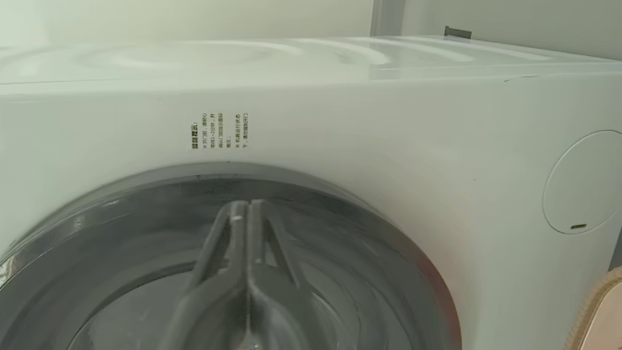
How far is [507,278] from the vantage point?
518mm

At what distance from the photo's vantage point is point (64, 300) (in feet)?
1.259

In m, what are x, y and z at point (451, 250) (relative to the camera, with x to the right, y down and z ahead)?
(0.147, 0.079, 0.485)

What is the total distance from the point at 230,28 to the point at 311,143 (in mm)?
632

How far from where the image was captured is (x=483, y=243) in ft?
1.615

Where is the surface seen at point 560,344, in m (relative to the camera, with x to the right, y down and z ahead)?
(0.312, 0.212, 0.577)

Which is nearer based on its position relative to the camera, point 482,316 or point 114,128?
point 114,128

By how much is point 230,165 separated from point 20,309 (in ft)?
0.742

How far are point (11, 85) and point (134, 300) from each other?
0.730ft

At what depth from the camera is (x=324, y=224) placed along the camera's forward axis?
15.85 inches

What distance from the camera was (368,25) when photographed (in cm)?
103.7

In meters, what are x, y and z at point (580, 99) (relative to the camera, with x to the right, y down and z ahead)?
(0.261, -0.073, 0.465)

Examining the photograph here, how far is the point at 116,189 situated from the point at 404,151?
261 mm

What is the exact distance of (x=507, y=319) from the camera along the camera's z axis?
0.539 metres

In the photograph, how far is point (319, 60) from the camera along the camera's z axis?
0.517 m

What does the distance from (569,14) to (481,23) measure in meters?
0.214

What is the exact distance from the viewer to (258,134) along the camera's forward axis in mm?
395

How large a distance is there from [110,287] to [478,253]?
1.245ft

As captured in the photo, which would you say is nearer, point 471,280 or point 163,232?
point 163,232

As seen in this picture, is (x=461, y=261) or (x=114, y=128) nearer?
(x=114, y=128)

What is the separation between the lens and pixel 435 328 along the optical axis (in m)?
0.471
